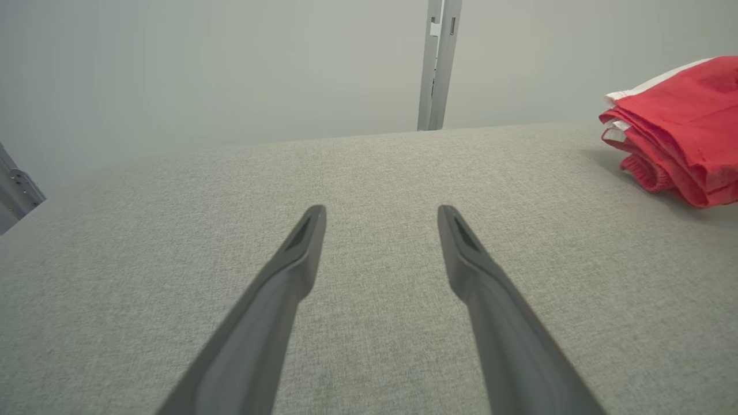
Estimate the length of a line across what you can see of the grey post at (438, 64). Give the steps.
Actual span ≈ 7.2 cm
Edges: (423, 63), (452, 66)
Span in pixels = √((452 - 423)² + (66 - 63)²) = 29 px
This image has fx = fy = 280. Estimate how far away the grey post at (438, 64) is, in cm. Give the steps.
Distance = focal length · actual span / span in pixels = 280 · 7.2 / 29 = 69.5 cm
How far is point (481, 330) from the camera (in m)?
0.073
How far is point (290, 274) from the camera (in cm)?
7.7
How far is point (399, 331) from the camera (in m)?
0.172
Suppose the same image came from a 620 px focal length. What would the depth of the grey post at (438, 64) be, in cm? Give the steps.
Distance = focal length · actual span / span in pixels = 620 · 7.2 / 29 = 153.9 cm
